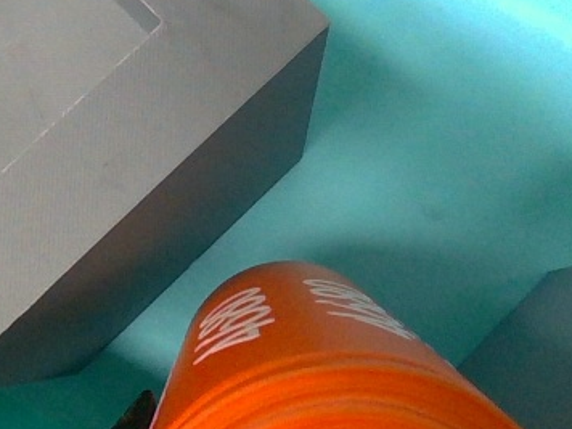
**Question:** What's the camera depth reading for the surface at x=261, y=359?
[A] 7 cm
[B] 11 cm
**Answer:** A

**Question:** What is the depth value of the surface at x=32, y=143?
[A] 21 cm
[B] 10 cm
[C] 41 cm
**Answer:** B

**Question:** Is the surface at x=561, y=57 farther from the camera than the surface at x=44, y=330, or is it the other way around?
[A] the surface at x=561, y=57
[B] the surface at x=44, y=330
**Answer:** A

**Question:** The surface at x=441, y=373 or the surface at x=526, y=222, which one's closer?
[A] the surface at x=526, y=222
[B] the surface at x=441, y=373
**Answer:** B

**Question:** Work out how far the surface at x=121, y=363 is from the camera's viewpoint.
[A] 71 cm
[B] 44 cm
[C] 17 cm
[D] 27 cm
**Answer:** C

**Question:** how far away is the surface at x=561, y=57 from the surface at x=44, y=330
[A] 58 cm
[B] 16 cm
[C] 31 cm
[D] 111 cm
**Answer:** B

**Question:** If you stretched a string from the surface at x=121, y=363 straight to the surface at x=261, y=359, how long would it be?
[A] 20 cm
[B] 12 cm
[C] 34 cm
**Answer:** B

